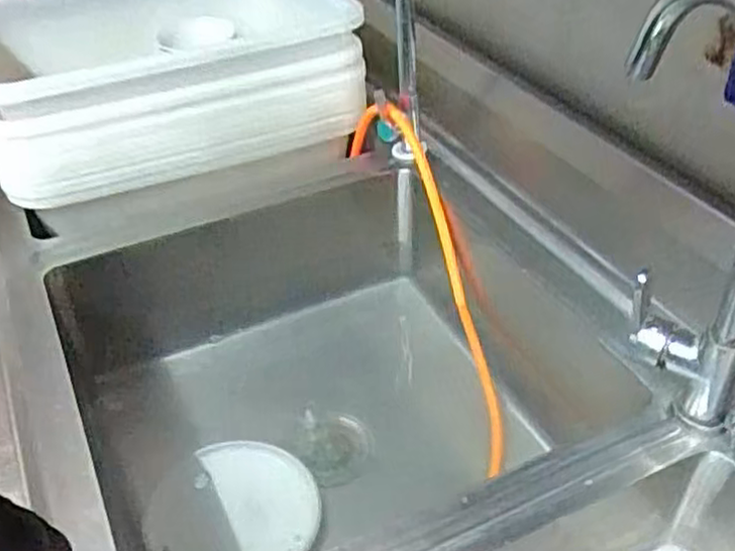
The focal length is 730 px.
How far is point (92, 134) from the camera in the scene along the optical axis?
0.921 metres

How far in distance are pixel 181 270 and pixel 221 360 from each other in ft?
0.510

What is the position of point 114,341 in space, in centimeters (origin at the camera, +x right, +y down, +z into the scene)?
(-32.9, 8.7, 94.5)

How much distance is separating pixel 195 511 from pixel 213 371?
246 mm

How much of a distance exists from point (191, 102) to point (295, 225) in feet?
0.675

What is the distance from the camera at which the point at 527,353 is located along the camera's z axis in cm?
90.0

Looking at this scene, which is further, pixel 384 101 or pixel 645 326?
pixel 384 101

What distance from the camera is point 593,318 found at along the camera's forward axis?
811 millimetres

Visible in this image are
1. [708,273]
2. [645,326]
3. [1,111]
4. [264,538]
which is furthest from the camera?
[1,111]

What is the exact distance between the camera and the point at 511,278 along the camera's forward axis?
89.2cm

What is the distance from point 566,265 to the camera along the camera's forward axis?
84.8 cm

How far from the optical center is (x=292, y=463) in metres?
0.850

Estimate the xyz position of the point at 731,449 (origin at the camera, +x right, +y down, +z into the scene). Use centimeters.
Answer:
(31.5, 15.1, 62.3)

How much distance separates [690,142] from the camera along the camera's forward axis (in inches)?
29.56

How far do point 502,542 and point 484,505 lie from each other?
3.7 cm

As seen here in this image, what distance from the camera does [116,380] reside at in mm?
980

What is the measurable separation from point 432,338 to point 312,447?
241 millimetres

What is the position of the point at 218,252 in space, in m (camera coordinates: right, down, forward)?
(-0.208, -0.030, 1.024)

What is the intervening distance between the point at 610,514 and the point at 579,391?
21.6cm

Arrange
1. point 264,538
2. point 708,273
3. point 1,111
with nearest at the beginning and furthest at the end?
point 708,273
point 264,538
point 1,111

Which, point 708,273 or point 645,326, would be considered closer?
point 645,326

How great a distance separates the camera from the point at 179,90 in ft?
3.133

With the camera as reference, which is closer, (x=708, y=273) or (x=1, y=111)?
(x=708, y=273)
